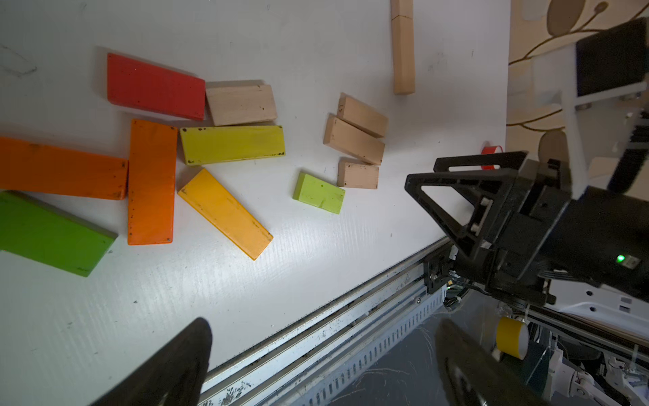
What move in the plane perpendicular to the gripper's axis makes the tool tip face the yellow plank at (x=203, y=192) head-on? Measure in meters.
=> Left: 0.102 metres, up: 0.008 metres.
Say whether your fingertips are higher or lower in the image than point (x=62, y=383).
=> Higher.
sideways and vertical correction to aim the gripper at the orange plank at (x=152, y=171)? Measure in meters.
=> Left: 0.131 metres, up: 0.030 metres.
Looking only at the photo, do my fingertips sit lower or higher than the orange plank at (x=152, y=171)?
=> Lower.
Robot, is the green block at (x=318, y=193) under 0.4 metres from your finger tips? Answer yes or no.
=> Yes.
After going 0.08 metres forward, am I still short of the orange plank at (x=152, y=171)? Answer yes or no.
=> Yes.
